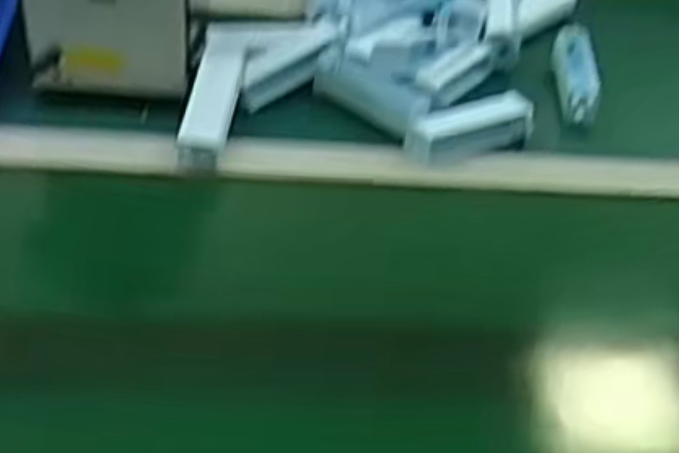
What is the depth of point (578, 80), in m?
0.900
